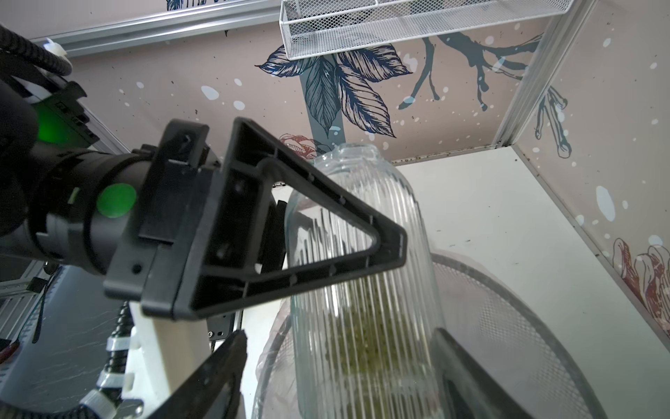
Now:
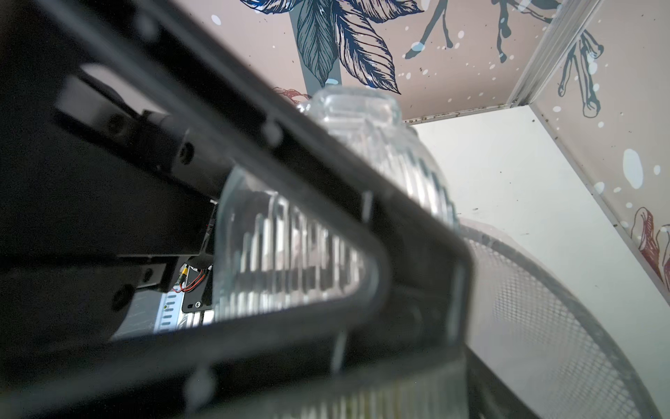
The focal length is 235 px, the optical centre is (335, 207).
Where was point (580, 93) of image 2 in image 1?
[553, 136]
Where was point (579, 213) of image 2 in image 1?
[562, 243]
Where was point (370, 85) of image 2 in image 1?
[368, 130]
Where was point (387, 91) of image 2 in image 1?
[383, 136]
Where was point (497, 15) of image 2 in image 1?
[475, 75]
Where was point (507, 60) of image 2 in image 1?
[488, 108]
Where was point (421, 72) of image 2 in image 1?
[413, 119]
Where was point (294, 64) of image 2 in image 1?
[303, 114]
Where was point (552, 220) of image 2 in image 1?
[538, 250]
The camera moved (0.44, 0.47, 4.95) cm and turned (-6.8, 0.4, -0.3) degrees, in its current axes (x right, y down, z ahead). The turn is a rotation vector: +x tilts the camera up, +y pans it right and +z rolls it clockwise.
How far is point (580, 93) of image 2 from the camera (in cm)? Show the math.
In image 1: (553, 136)
Lens distortion: small, but non-square pixels can throw off triangulation
Estimated depth ≈ 48.3 cm
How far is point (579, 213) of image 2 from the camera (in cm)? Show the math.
In image 1: (562, 243)
Lens distortion: small
Corrected for the turn = (562, 243) rotated by (6.8, -0.4, 0.3) degrees = (556, 216)
Shift in x = 556 - 579 = -23 px
Pixels from centre = 556 - 335 = 221 px
Depth = (focal length * move right - pixels from centre * move ahead) / shift = (235 * 0.44 - 221 * 4.95) / (-23) = (103.4 - 1093.95) / (-23) = -990.55 / (-23) = 43.1 cm
